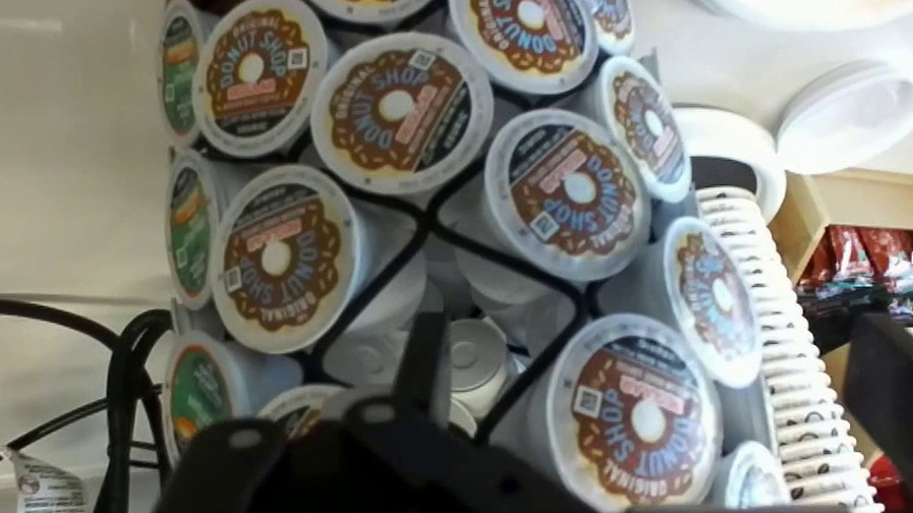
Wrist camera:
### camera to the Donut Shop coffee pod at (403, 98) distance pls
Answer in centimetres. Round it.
19 centimetres.

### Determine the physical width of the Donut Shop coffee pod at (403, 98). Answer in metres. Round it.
0.05 metres.

